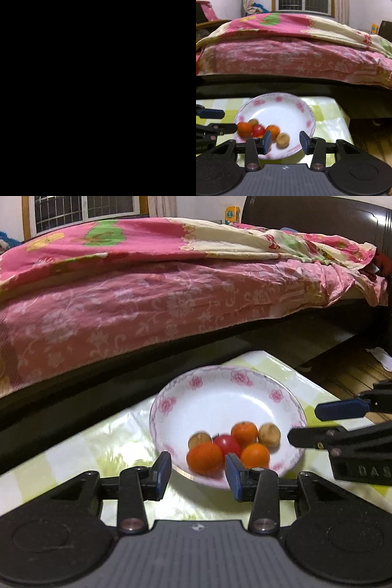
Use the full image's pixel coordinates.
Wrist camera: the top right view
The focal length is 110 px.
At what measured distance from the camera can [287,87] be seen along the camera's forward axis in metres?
0.329

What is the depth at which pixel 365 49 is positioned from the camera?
315 mm

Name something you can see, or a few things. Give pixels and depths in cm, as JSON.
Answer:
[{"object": "red tomato", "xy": [258, 130], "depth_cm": 21.4}, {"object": "pink flowered quilt", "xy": [285, 60], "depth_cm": 29.7}]

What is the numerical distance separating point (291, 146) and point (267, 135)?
108 mm

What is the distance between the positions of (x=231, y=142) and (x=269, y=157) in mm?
115

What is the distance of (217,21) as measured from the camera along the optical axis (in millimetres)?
678

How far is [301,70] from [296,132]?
17.3 cm

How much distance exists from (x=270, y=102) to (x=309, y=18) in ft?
1.054

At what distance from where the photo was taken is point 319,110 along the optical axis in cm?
30.3

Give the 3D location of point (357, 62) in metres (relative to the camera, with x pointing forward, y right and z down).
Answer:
(0.292, 0.196, -0.111)

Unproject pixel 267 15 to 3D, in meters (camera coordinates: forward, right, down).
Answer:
(0.344, -0.097, -0.327)

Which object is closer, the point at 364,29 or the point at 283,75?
the point at 283,75

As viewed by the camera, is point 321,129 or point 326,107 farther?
point 326,107

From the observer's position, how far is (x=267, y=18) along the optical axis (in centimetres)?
33.9

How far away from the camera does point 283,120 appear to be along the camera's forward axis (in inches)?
10.55

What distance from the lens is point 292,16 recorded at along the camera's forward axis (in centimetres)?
32.7

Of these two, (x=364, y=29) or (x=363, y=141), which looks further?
(x=364, y=29)

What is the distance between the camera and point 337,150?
0.259ft
